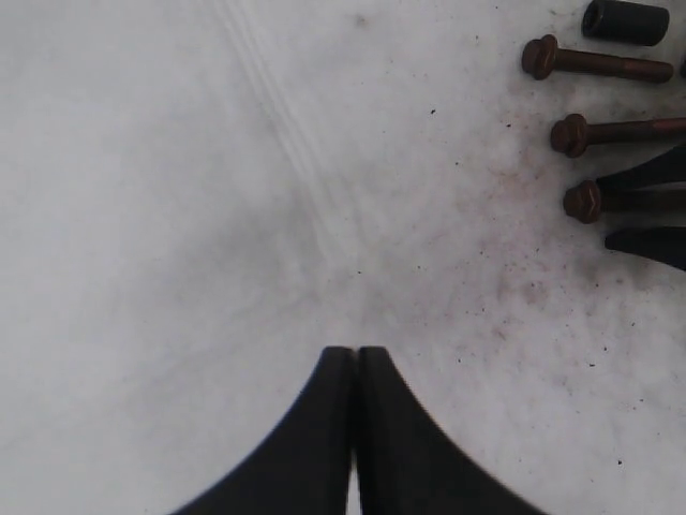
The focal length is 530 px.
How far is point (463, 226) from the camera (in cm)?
25.3
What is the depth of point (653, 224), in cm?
26.2
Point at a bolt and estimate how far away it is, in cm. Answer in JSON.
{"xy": [541, 58], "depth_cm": 24.4}
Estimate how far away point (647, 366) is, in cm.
26.2
